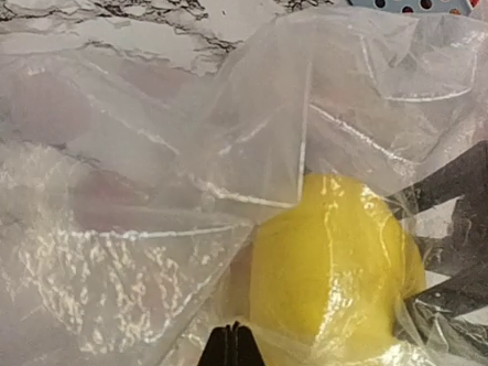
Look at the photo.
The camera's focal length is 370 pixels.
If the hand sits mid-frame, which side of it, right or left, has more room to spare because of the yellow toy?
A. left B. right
A

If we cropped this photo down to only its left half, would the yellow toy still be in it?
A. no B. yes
A

